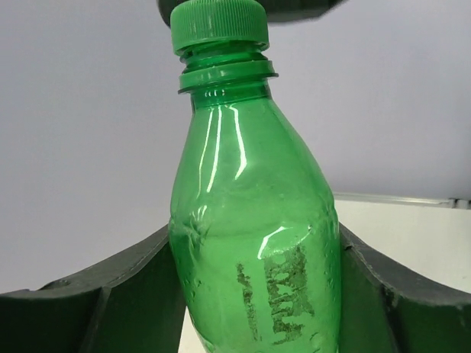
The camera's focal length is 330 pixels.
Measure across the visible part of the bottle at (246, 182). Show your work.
Physical size ~ 4.8 cm
Edge pixels: (174, 182), (327, 182)
Apparent size = 327 - 174 = 153 px
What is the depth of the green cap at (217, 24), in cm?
9.6
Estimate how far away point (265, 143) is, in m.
0.094
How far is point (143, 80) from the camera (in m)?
0.777
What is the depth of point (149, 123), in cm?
80.3
